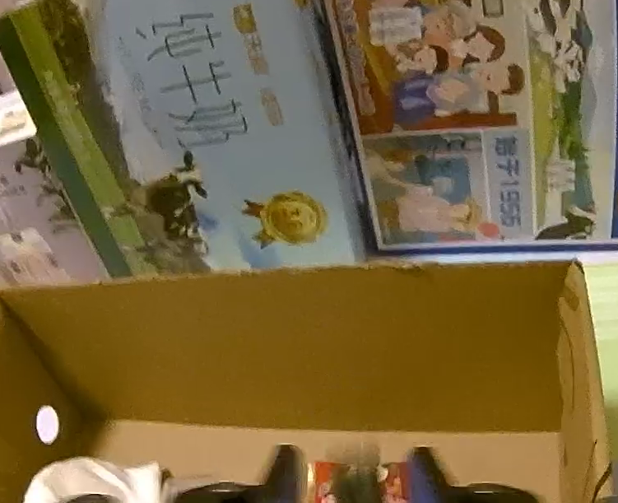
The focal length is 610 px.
Please give distance of pixel (154,487) from pixel (268,352). Measure in meters.
roughly 0.113 m
how far apart pixel (90,486) and pixel (183,45)
Measure in meters.
roughly 0.270 m
Less than 0.81 m from the camera: is that where pixel (220,443) is?
yes
From the camera, how far is pixel (268,352)? Measure in meters.
roughly 0.332 m
Calculate the distance from pixel (500,122) to pixel (320,277). Measure in meters.
roughly 0.196 m
Compute the depth of pixel (90,486) in camera coordinates. Measure in meters.
roughly 0.328 m
How far into the scene is pixel (320,277), counting from the camera? Measure in meters.
roughly 0.289 m
does the camera sit more than 0.2 m from pixel (500,122)
yes
